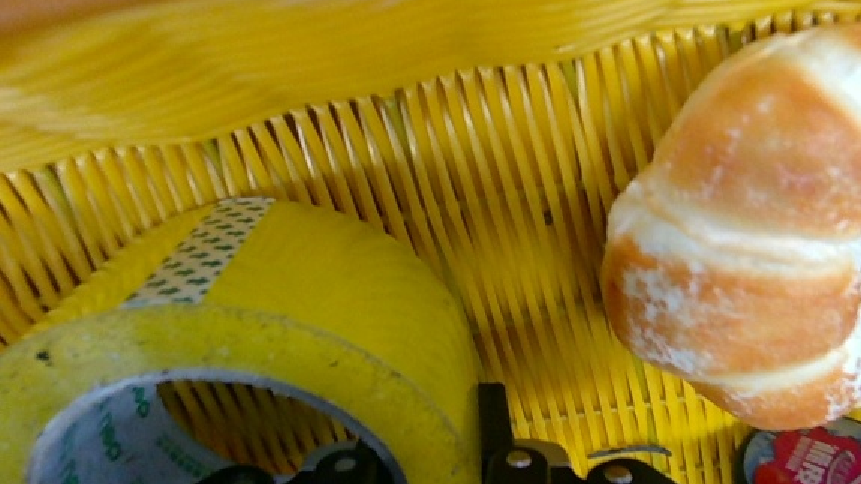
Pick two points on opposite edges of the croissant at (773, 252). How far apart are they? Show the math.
Physical size ~ 8.7 cm
Opposite edges: (758, 426), (794, 35)
Apparent size = sqrt((794 - 758)**2 + (426 - 35)**2) = 393 px
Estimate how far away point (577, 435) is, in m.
0.183
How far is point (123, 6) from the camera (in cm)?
7.3
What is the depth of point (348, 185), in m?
0.149
